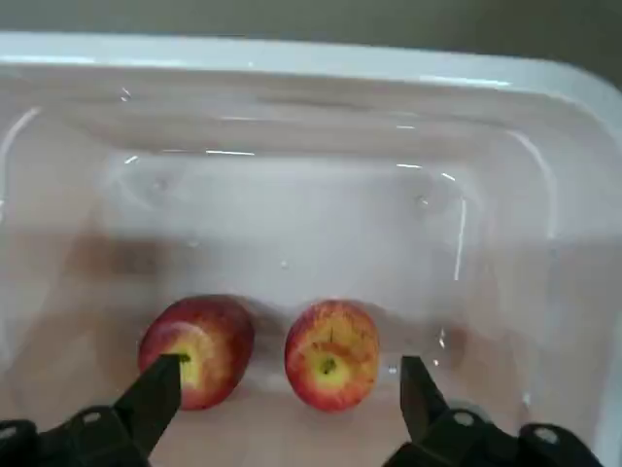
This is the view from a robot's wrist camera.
1. depth from camera for pixel 356,337
I need it in inches.
9.7 inches
2. Does pixel 7,220 appear closer to the camera than pixel 92,211 in this picture?
Yes
3. what depth is pixel 471,419 at
I need it in inches.
3.7 inches
4. Pixel 9,308 — depth (inches)?
8.4 inches
5. Measure how much further back pixel 81,391 is relative to pixel 144,422. I need it in inches.
6.2 inches
6. Estimate how far pixel 9,308 lies from pixel 81,391 in the physical scene. I need it in inches.
3.5 inches
